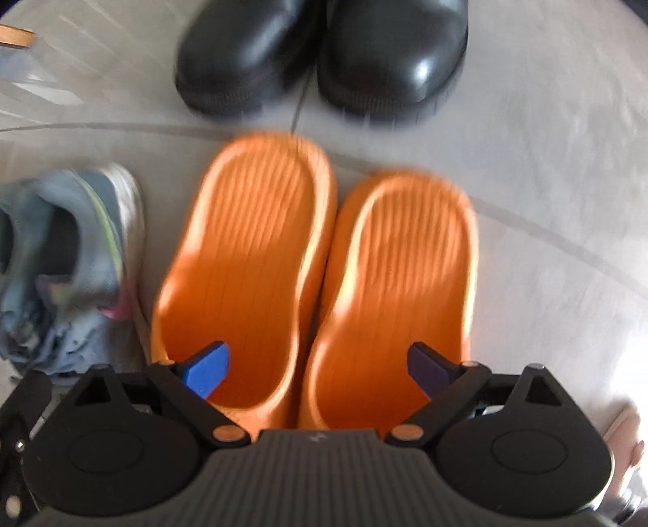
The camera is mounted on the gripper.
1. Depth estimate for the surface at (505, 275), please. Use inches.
10.2
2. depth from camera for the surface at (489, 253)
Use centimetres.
25.7
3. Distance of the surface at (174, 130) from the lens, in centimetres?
25.8
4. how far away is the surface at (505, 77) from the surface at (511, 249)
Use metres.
0.191
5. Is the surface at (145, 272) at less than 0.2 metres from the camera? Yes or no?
no
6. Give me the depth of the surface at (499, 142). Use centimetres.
24.2
